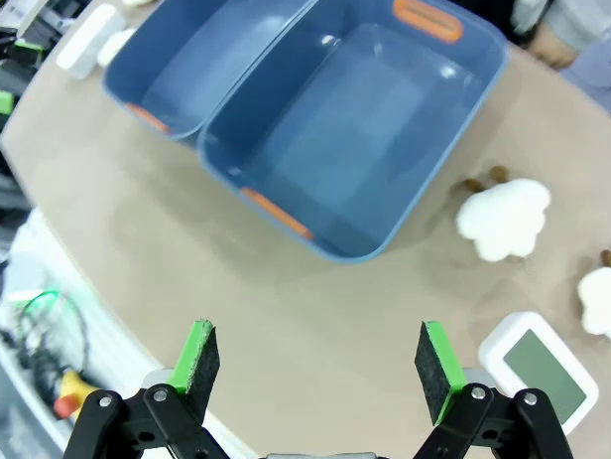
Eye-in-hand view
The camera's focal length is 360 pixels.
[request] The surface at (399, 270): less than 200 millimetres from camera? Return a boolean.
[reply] false
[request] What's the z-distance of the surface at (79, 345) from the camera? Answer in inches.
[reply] 24.8 inches
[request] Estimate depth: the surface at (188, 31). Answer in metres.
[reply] 0.451 metres
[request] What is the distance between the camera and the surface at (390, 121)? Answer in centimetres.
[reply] 37.7 centimetres
